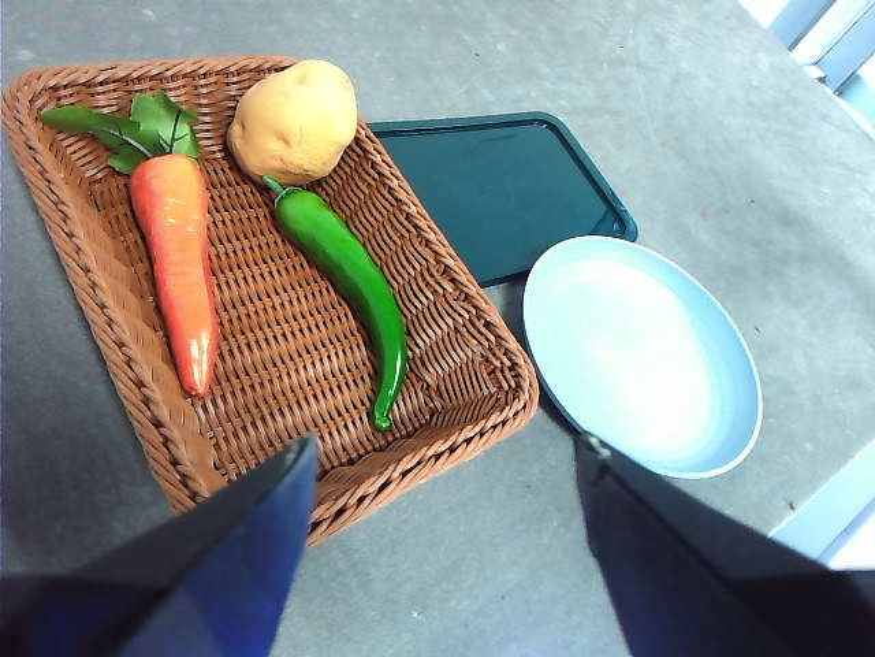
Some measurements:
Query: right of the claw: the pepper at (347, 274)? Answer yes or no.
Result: No
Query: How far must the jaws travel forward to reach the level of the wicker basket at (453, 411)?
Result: ~20.6 centimetres
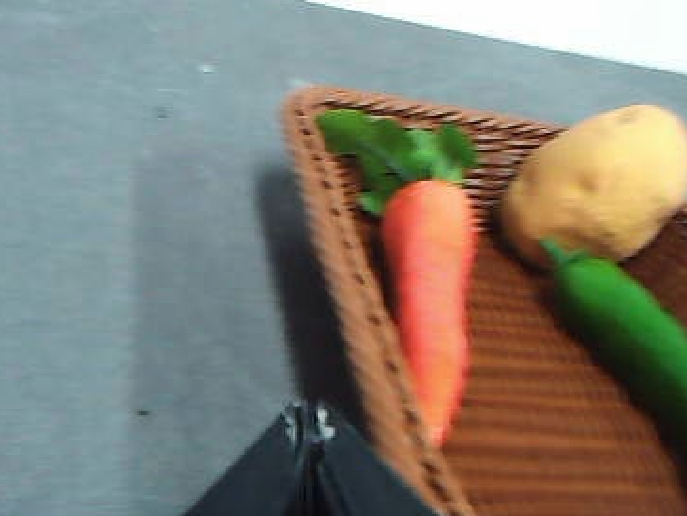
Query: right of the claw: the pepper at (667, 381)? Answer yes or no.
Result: Yes
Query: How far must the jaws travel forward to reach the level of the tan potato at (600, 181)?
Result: ~24.9 centimetres
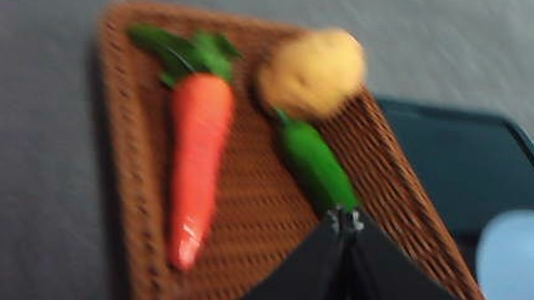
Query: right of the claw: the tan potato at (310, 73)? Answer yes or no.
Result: No
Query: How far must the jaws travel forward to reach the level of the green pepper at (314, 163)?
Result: ~24.0 centimetres
